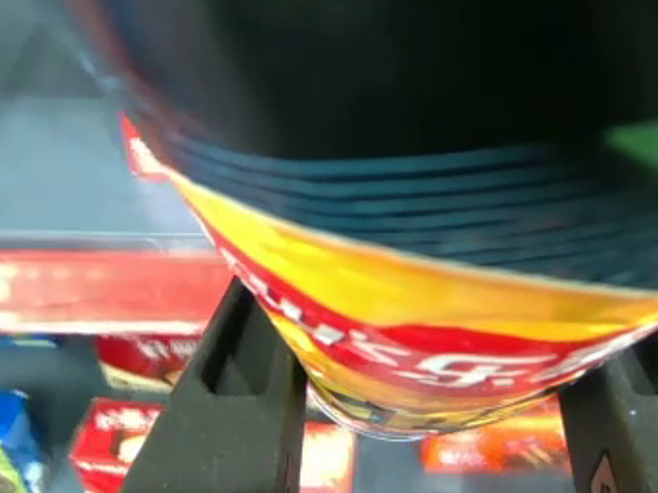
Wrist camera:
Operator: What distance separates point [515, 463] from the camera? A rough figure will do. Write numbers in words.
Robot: Sixty-three centimetres
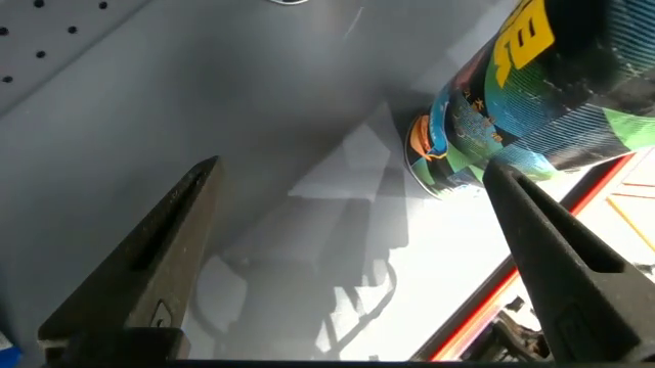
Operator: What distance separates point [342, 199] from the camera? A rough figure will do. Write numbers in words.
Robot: Nineteen centimetres
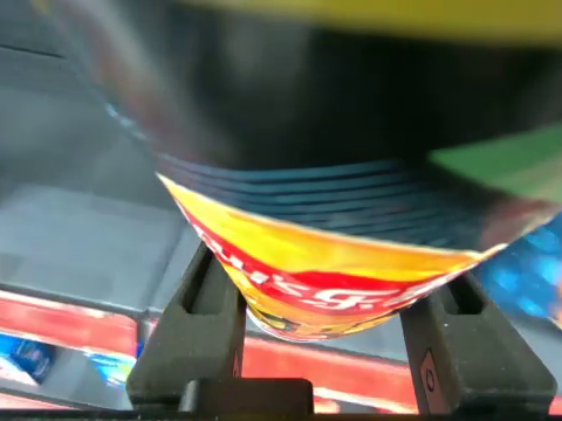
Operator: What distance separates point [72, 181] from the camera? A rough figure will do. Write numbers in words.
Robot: Forty-two centimetres
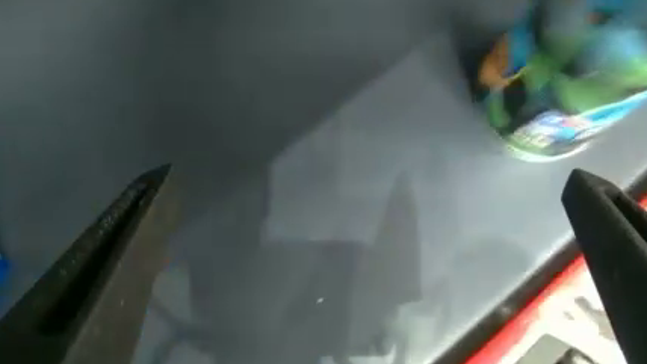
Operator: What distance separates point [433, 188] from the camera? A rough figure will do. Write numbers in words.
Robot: Twenty-two centimetres
